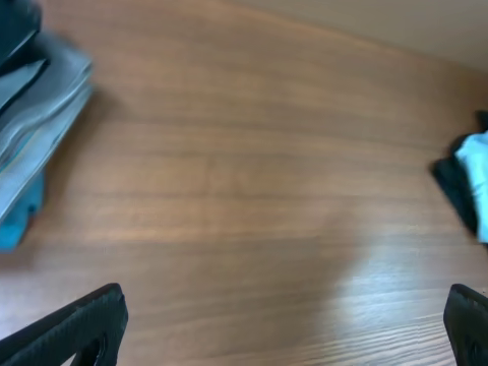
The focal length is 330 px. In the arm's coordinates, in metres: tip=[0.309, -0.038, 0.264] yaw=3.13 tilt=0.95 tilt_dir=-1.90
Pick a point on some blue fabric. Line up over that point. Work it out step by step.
Blue fabric: at (4, 240)
Going straight down, the gripper lands at: (176, 322)
Offset right in the picture ≈ -0.154 m
Offset up in the picture ≈ 0.062 m
Picture right, in the arm's axes = (cos(yaw), sin(yaw)) = (cos(3.13), sin(3.13)) = (-1.000, 0.012)
Picture up, in the arm's axes = (-sin(yaw), cos(yaw)) = (-0.012, -1.000)
Move = offset right × picture right + offset up × picture up = -0.154 × (-1.000, 0.012) + 0.062 × (-0.012, -1.000) = (0.153, -0.064) m
New position = tip + move = (0.309, -0.038) + (0.153, -0.064) = (0.462, -0.102) m
Length of the move = √(0.153² + (-0.064)²) = 0.166 m
Lined up before moving (within 0.02 m)? 0.166 ≥ 0.02, so no
